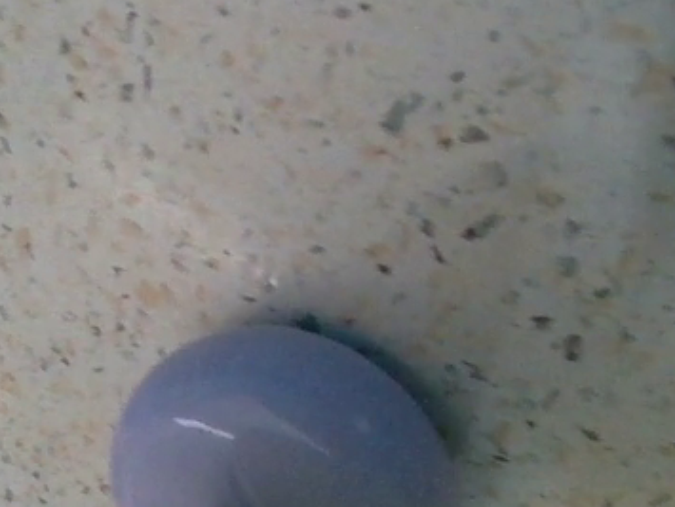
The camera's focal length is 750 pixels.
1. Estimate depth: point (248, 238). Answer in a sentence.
Looking through the camera, point (248, 238) is about 10.2 cm away.
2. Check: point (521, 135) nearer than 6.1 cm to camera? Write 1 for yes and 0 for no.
0
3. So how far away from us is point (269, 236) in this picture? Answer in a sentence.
The z-distance from the camera to point (269, 236) is 10.0 cm.
